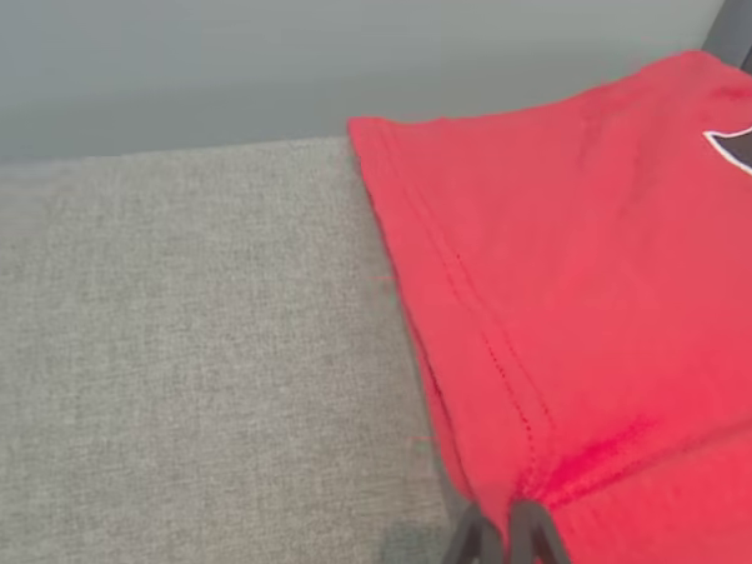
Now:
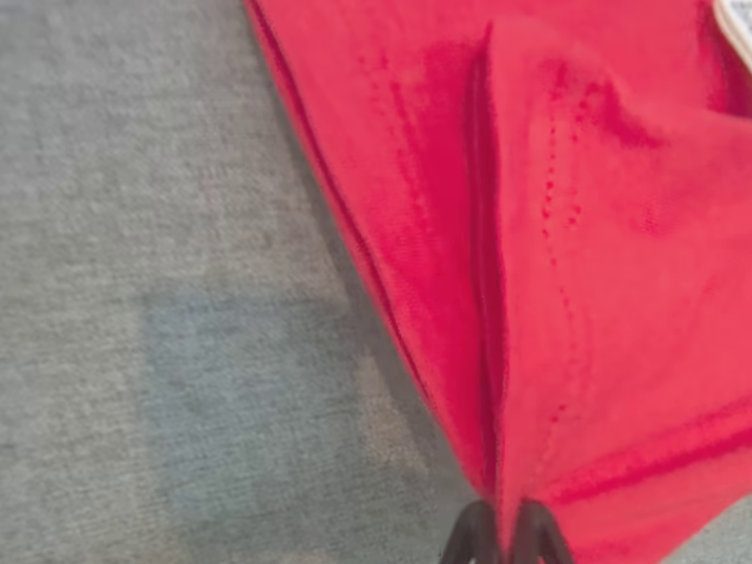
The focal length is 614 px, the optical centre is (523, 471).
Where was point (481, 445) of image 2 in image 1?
moved
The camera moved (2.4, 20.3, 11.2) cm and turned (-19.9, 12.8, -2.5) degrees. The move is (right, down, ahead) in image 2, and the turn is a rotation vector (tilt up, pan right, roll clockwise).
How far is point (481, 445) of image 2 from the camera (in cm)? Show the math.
Match in image 1: it moved, so can't triangulate
Depth ≈ 12.1 cm
